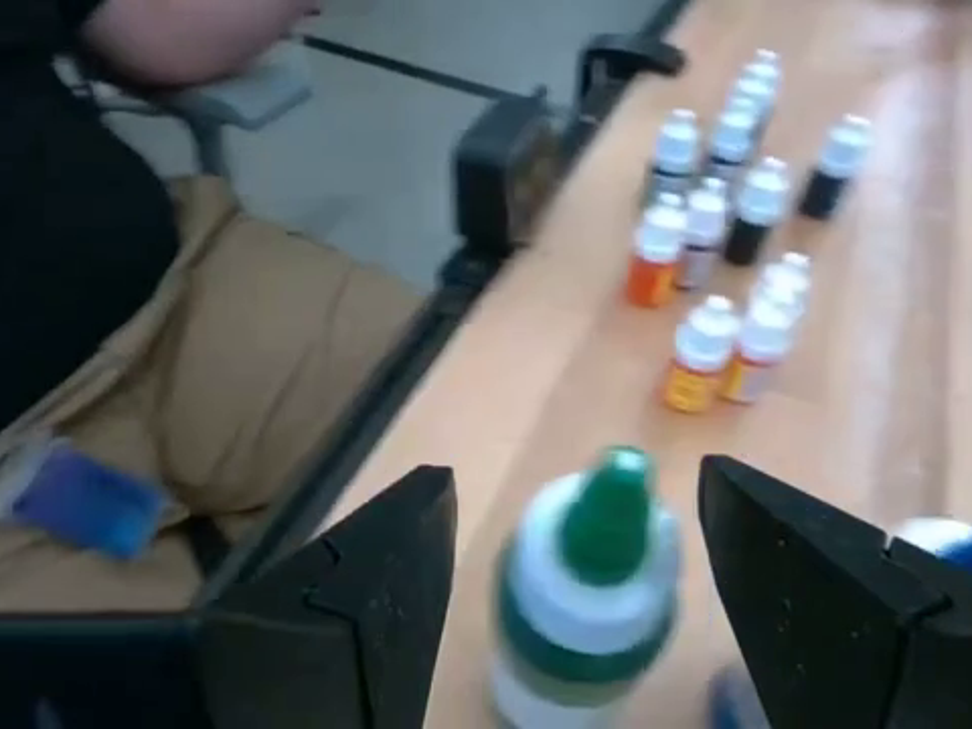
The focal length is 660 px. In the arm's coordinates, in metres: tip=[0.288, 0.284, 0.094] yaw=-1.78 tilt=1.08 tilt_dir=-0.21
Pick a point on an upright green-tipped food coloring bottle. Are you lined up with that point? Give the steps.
Upright green-tipped food coloring bottle: pixel (588, 578)
Spot straight below the gripper: (580, 484)
Error right in the picture ≈ 0.000 m
Error up in the picture ≈ -0.015 m
Picture right, in the arm's axes = (cos(yaw), sin(yaw)) = (cos(-1.78), sin(-1.78)) = (-0.208, -0.978)
Picture up, in the arm's axes = (-sin(yaw), cos(yaw)) = (0.978, -0.208)
Move = error right × picture right + error up × picture up = 0.000 × (-0.208, -0.978) + (-0.015) × (0.978, -0.208) = (-0.015, 0.003) m
Goal = tip + move = (0.288, 0.284) + (-0.015, 0.003) = (0.273, 0.287) m
Distance to move = √((-0.015)² + 0.003²) = 0.015 m
Lined up (within 0.02 m)? 0.015 < 0.02, so yes
